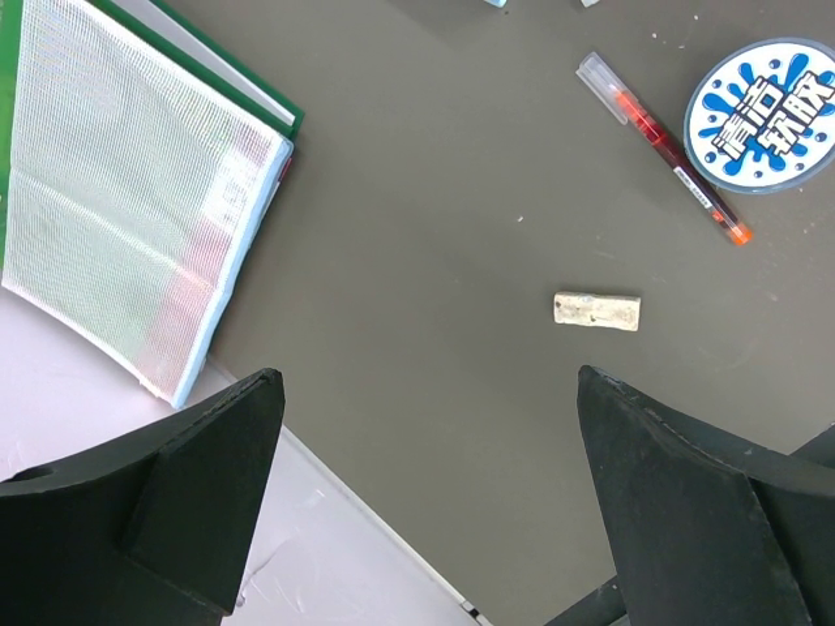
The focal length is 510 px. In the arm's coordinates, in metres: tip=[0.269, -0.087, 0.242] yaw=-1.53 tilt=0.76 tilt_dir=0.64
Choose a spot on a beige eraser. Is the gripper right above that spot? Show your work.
Beige eraser: pixel (581, 309)
Spot straight below the gripper: (589, 262)
Offset right in the picture ≈ -0.001 m
Offset up in the picture ≈ -0.030 m
Picture right, in the arm's axes = (cos(yaw), sin(yaw)) = (cos(-1.53), sin(-1.53)) = (0.041, -0.999)
Picture up, in the arm's axes = (-sin(yaw), cos(yaw)) = (0.999, 0.041)
Move = offset right * picture right + offset up * picture up = -0.001 * (0.041, -0.999) + (-0.030) * (0.999, 0.041) = (-0.030, 0.000) m
New position = tip + move = (0.269, -0.087) + (-0.030, 0.000) = (0.239, -0.087) m
Length of the move = sqrt((-0.030)^2 + 0.000^2) = 0.030 m
Lined up (within 0.02 m)? 0.030 >= 0.02, so no
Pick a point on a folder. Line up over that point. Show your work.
Folder: pixel (146, 146)
Spot straight below the gripper: (589, 262)
Offset right in the picture ≈ -0.348 m
Offset up in the picture ≈ 0.083 m
Picture right, in the arm's axes = (cos(yaw), sin(yaw)) = (cos(-1.53), sin(-1.53)) = (0.041, -0.999)
Picture up, in the arm's axes = (-sin(yaw), cos(yaw)) = (0.999, 0.041)
Move = offset right * picture right + offset up * picture up = -0.348 * (0.041, -0.999) + 0.083 * (0.999, 0.041) = (0.069, 0.351) m
New position = tip + move = (0.269, -0.087) + (0.069, 0.351) = (0.338, 0.264) m
Length of the move = sqrt(0.069^2 + 0.351^2) = 0.358 m
Lined up already (within 0.02 m)? 0.358 >= 0.02, so no
